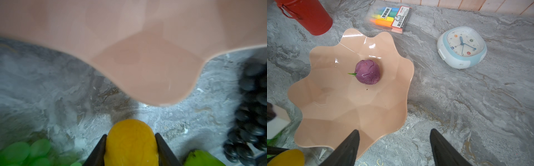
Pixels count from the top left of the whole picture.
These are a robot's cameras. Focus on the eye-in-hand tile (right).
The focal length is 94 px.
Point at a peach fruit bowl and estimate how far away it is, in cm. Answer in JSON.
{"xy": [327, 129], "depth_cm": 18.5}
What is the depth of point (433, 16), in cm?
30.7
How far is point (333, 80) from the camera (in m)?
0.240
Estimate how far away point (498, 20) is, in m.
0.276
